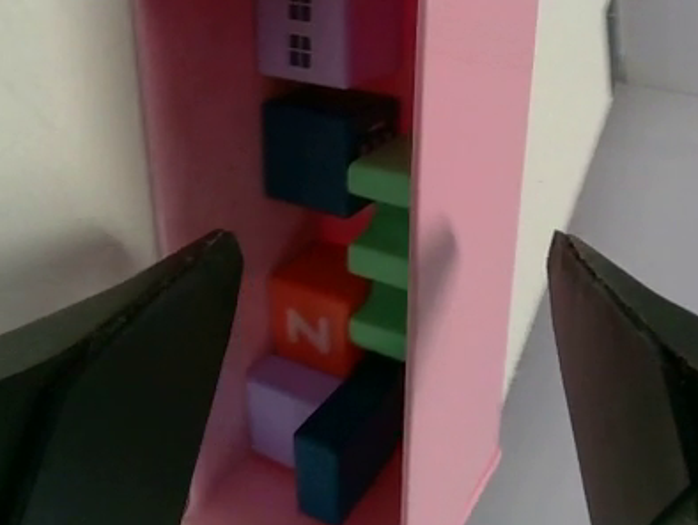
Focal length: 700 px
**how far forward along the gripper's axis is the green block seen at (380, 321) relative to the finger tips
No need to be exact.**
About 1 cm.

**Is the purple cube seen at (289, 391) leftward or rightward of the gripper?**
Pretty sure it's left.

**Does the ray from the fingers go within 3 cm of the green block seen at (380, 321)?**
No.

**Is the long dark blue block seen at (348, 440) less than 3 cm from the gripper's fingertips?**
No.

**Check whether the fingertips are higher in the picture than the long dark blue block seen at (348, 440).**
Yes.

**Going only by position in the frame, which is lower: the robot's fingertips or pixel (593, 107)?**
In the frame, the robot's fingertips appear lower than pixel (593, 107).

